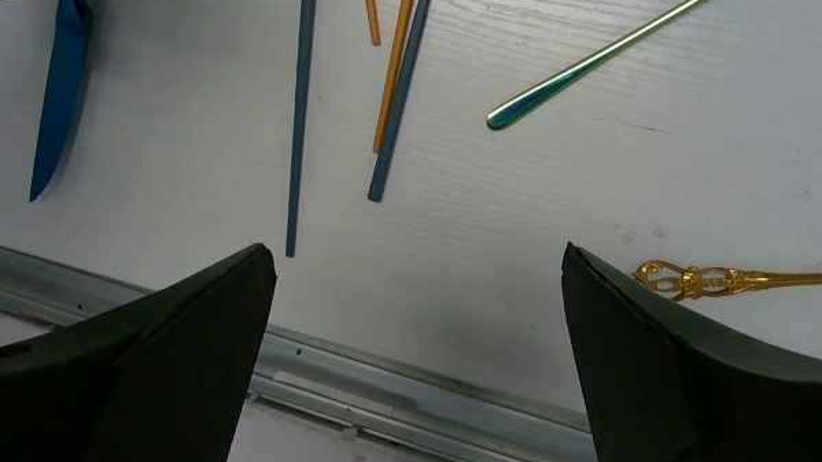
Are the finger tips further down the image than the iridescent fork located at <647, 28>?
yes

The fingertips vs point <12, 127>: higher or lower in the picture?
lower

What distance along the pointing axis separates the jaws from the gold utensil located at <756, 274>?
2.3 inches

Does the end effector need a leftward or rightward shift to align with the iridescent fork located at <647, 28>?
right

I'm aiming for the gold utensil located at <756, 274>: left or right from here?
right

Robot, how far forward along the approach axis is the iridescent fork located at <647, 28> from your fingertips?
5.7 inches

